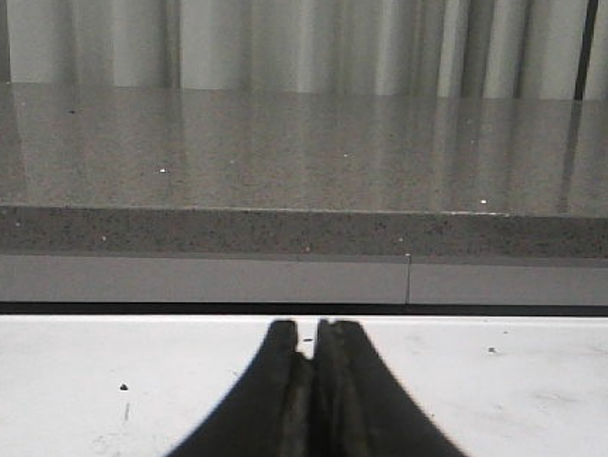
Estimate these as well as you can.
Relative to the camera, the spot at column 601, row 372 sits at a depth of 21 inches.
Out of the spot at column 581, row 77 and the spot at column 313, row 246, the one further from the camera is the spot at column 581, row 77.
The spot at column 363, row 21 sits 46 inches from the camera.
The actual distance between the spot at column 363, row 21 and the spot at column 465, row 393 is close to 32 inches.
The camera is separated from the spot at column 465, row 393 by 20 inches.
Between the spot at column 377, row 402 and the spot at column 557, row 352, the one more in the foreground is the spot at column 377, row 402.
